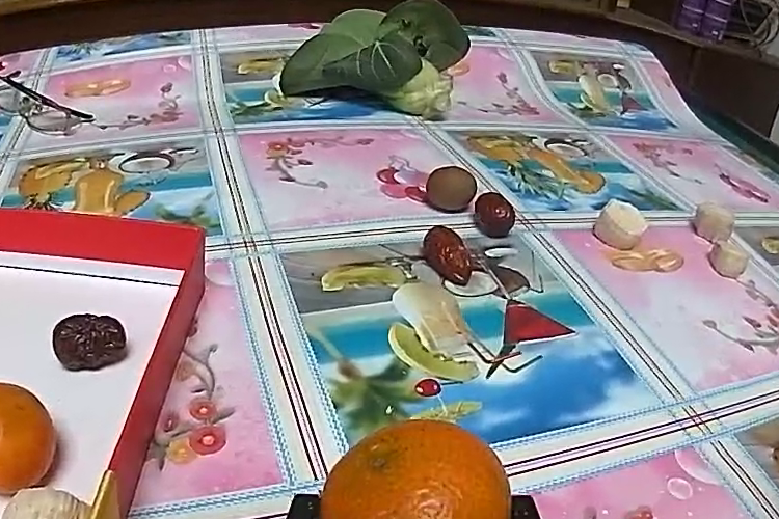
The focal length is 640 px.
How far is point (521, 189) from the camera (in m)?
0.355
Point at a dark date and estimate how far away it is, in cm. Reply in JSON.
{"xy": [87, 343], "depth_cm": 18.8}
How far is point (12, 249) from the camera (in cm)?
22.5
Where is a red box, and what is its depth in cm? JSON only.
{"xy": [163, 332], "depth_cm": 18.2}
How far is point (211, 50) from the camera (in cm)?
45.6
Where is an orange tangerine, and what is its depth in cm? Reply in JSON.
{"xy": [414, 515], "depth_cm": 9.9}
